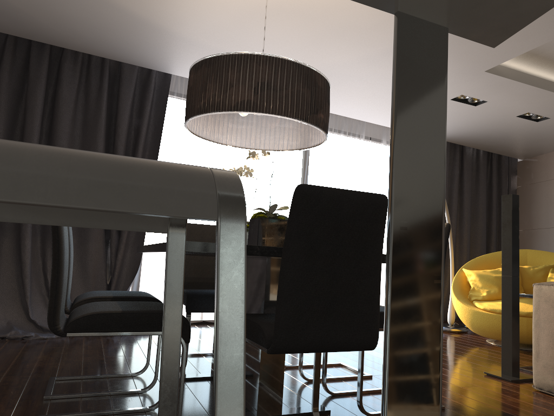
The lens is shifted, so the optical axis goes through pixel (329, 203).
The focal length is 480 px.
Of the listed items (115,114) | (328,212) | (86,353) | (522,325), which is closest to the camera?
(328,212)

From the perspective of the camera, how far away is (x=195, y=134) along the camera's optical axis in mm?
2786

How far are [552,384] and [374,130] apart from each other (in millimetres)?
4427

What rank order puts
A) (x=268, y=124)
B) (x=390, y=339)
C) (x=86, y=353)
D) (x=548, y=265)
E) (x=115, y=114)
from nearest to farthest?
1. (x=390, y=339)
2. (x=268, y=124)
3. (x=86, y=353)
4. (x=115, y=114)
5. (x=548, y=265)

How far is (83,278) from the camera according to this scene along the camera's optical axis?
14.5ft

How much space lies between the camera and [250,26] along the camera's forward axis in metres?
3.68

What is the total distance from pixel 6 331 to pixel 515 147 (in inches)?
248

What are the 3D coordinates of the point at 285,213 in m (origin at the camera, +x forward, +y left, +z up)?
(5.81, 0.53, -0.13)

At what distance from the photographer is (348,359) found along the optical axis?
11.8 ft

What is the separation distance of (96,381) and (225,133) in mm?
1553

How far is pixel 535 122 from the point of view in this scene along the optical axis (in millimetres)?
5620

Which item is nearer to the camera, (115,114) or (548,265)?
(115,114)

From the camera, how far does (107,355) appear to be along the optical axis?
3.34 m

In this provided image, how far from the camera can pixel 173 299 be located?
0.78 m

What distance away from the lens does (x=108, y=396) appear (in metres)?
2.36

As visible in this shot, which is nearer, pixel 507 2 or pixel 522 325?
pixel 507 2

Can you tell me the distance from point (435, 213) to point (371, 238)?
48.5 inches

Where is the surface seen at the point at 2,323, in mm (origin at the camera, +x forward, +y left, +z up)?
(3865, 2656, -972)

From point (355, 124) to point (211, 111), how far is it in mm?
4240

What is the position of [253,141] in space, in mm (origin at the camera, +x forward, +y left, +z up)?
(2889, 460, 374)

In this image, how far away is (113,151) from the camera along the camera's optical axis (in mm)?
4632

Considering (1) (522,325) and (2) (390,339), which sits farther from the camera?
(1) (522,325)

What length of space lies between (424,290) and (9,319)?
4.49 metres
